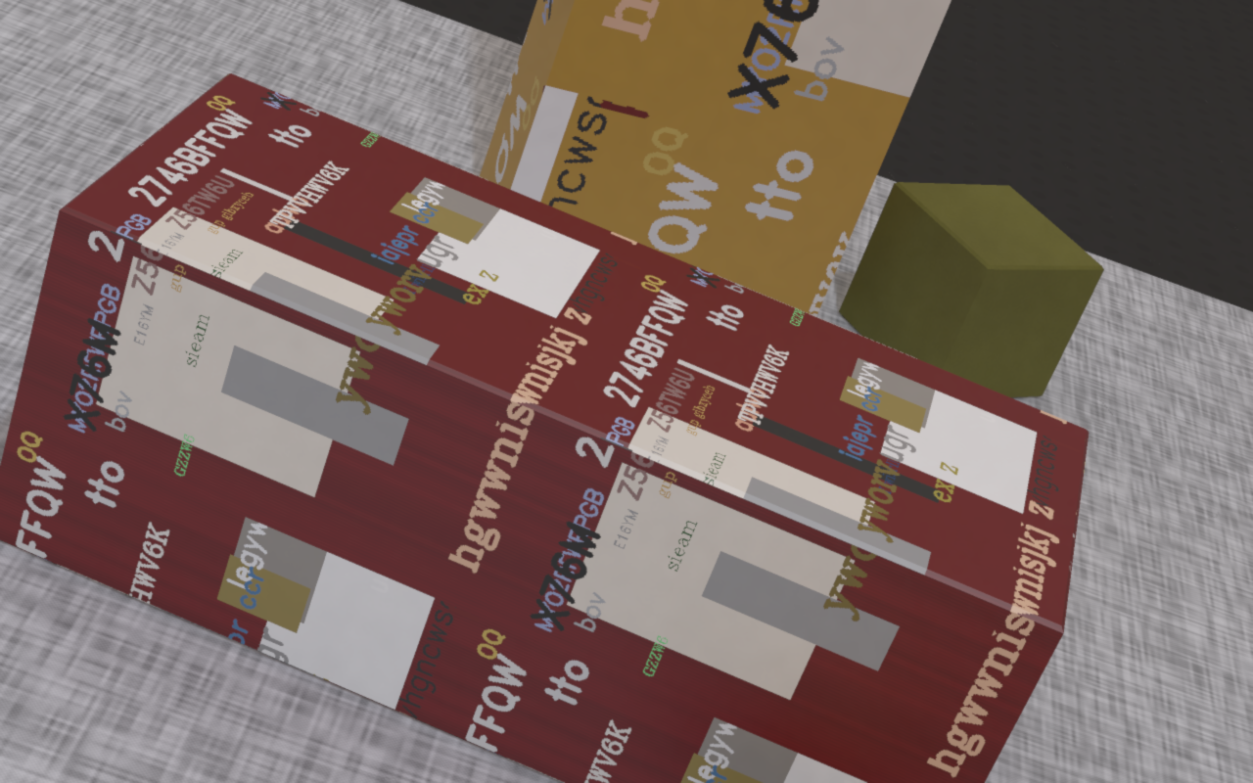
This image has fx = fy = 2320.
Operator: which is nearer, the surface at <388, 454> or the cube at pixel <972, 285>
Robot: the surface at <388, 454>
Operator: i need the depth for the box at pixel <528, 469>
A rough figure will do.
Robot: about 0.40 m
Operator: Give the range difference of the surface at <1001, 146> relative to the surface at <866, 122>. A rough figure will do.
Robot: about 1.98 m
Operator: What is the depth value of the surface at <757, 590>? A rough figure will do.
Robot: about 0.40 m
